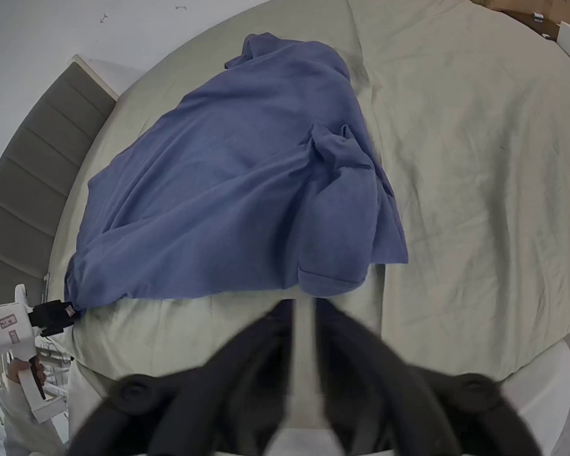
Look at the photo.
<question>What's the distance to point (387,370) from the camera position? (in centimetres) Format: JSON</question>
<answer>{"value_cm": 5.5}</answer>
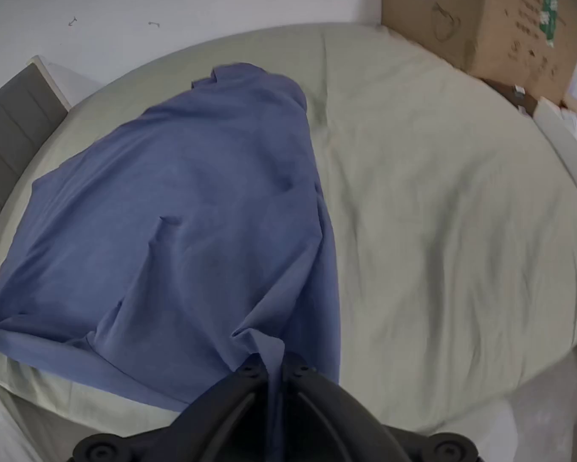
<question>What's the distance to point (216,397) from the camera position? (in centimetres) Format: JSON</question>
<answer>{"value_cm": 6.4}</answer>
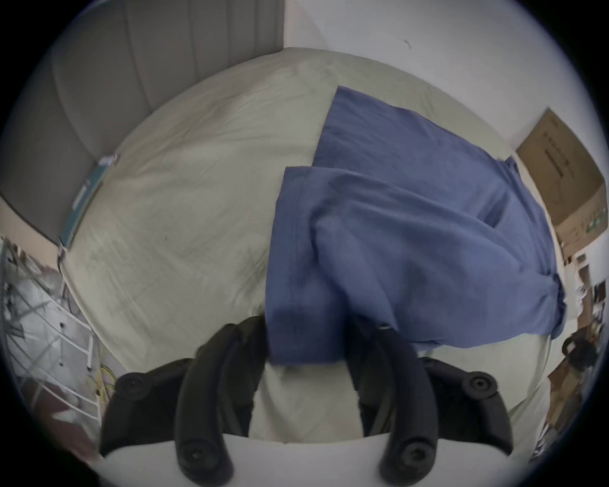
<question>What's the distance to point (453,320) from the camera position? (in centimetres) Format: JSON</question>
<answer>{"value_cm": 13.2}</answer>
